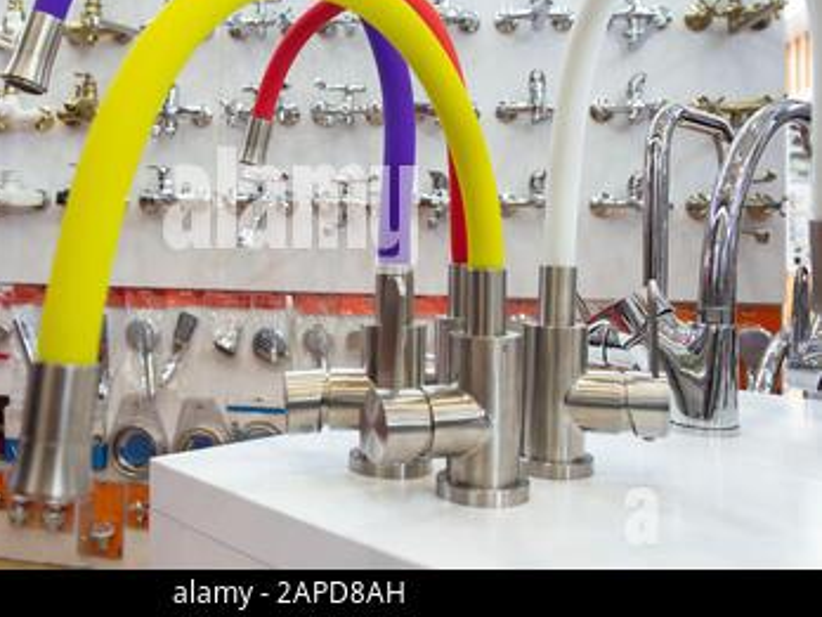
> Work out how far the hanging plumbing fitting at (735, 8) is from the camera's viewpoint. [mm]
Roughly 1868 millimetres
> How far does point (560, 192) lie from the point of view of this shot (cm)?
Roughly 84.6 centimetres
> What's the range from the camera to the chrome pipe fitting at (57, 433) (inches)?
Roughly 26.0 inches
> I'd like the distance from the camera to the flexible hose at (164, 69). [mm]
Roughly 673 millimetres
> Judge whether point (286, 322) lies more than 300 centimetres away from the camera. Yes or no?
No
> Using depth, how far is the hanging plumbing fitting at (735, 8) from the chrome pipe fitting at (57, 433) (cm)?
Roughly 154.1 centimetres
